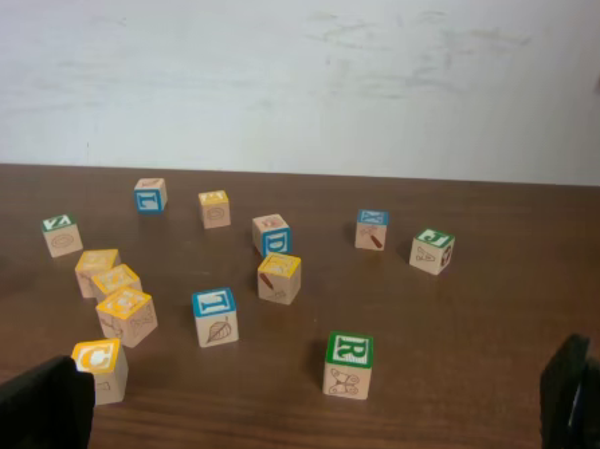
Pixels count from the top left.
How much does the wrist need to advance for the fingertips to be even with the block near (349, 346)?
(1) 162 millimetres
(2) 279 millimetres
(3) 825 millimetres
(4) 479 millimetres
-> (1) 162 millimetres
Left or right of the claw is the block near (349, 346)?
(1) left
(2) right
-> (2) right
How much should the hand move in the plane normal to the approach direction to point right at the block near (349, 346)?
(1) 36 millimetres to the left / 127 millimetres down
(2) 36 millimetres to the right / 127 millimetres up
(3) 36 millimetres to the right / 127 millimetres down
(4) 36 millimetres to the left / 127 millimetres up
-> (3) 36 millimetres to the right / 127 millimetres down
